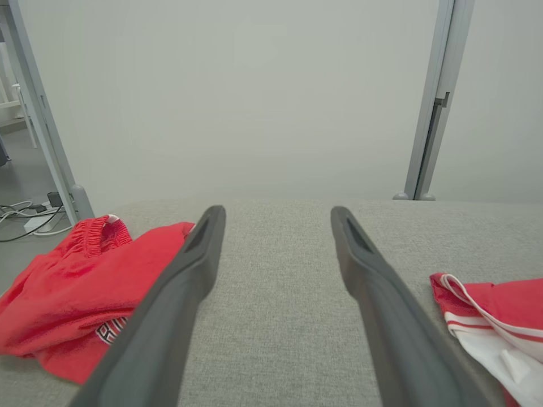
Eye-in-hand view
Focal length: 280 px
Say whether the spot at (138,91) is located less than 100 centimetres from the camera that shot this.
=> Yes.
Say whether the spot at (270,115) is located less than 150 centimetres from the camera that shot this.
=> Yes.
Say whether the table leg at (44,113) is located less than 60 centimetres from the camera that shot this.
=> No.
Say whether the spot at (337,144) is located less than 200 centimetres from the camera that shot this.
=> Yes.
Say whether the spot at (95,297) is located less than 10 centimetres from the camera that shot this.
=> No.
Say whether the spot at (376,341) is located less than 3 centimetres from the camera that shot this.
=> No.
